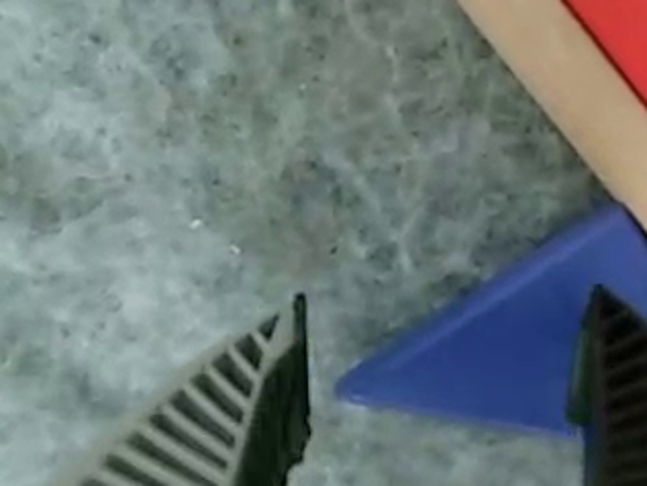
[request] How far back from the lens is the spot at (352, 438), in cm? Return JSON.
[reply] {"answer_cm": 12.6}
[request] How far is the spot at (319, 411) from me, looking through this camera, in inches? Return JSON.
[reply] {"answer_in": 4.9}
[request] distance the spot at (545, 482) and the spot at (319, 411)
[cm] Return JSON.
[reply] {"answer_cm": 3.3}
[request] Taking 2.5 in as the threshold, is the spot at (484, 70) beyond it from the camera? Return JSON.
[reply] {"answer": true}
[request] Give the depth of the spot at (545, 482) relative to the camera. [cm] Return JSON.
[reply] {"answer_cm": 12.8}
